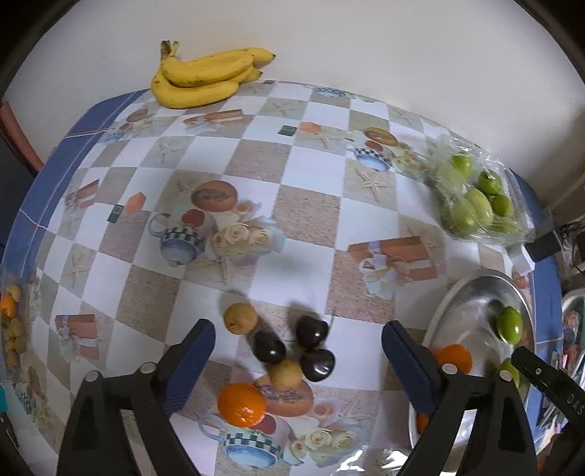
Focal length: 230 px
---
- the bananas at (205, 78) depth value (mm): 246
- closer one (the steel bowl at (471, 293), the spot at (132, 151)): steel bowl at (471, 293)
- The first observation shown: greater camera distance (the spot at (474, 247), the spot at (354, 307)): spot at (474, 247)
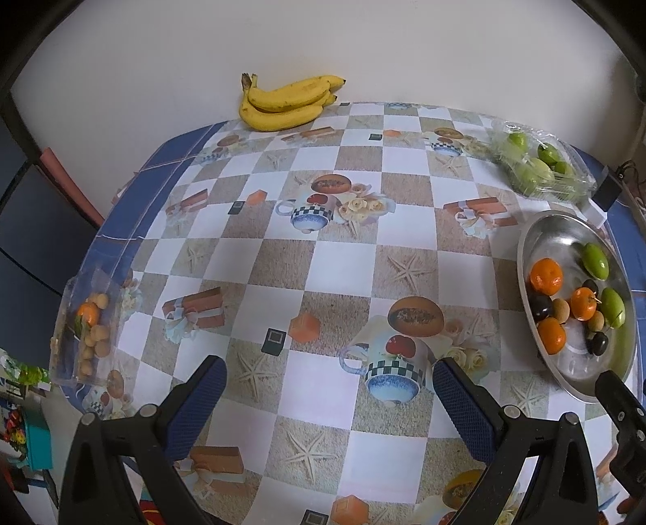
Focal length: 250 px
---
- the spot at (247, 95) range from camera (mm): 415
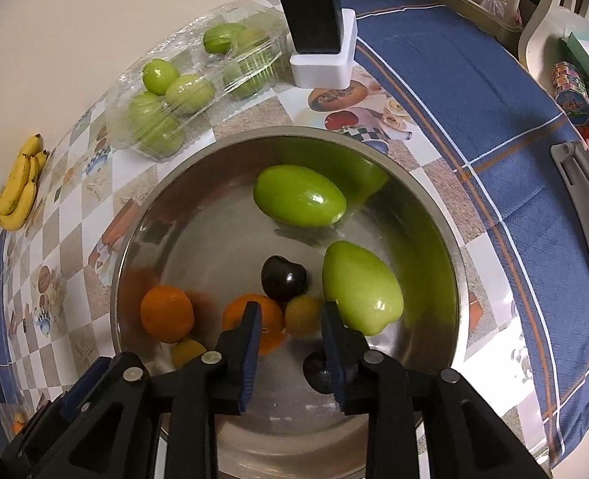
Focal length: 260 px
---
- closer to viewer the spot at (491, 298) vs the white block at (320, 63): spot at (491, 298)
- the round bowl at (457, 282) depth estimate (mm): 113
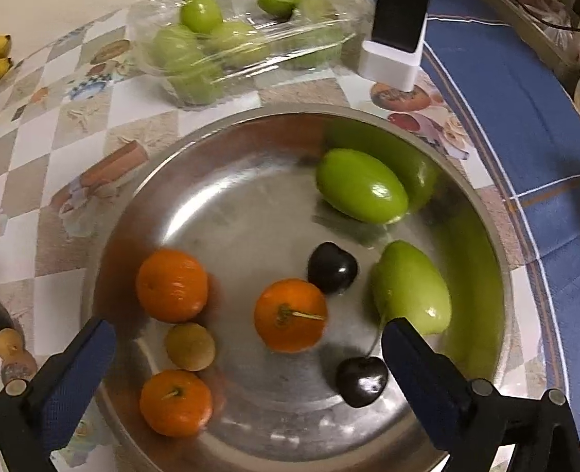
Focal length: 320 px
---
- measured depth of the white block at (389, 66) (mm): 215
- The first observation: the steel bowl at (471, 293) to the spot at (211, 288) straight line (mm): 269
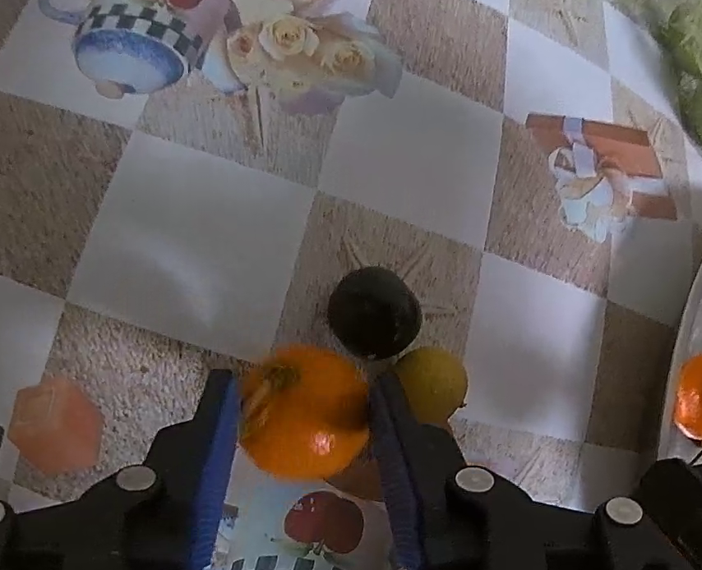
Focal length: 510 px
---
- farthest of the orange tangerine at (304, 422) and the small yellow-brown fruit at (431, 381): small yellow-brown fruit
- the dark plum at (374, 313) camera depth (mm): 146
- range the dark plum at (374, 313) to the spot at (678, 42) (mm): 267
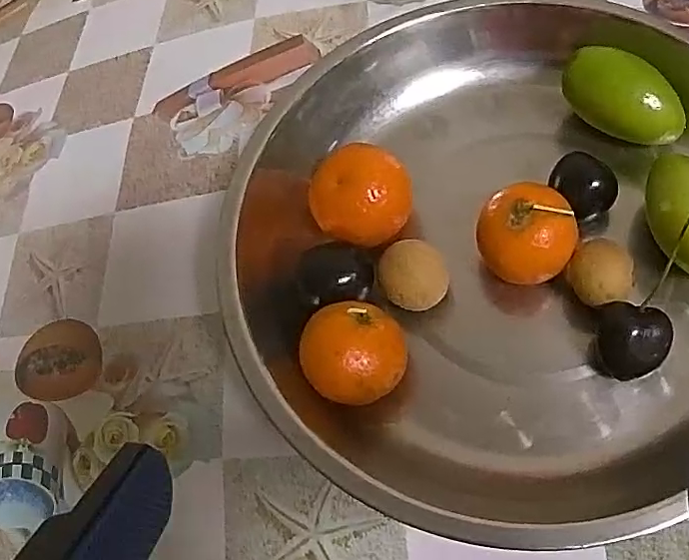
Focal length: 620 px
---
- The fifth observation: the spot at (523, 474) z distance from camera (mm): 177
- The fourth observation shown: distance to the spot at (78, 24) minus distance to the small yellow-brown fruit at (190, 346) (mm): 159
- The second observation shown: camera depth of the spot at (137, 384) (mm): 223
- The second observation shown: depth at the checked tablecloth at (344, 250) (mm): 269
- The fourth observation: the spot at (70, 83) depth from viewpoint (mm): 259
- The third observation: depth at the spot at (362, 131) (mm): 180
